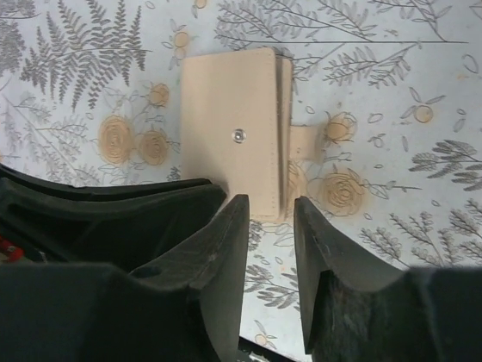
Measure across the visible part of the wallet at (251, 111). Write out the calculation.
True size ~ 10.4 cm
Edge pixels: (251, 50), (251, 217)
Size in pixels = 217 - 50 = 167 px
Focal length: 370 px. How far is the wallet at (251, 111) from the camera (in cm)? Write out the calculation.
Depth = focal length * true size / size in pixels = 370 * 10.4 / 167 = 23.0 cm
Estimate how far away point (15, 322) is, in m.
0.03
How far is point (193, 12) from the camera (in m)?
0.26
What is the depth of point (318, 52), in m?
0.22
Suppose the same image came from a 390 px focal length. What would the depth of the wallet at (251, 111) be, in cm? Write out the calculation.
Depth = focal length * true size / size in pixels = 390 * 10.4 / 167 = 24.3 cm
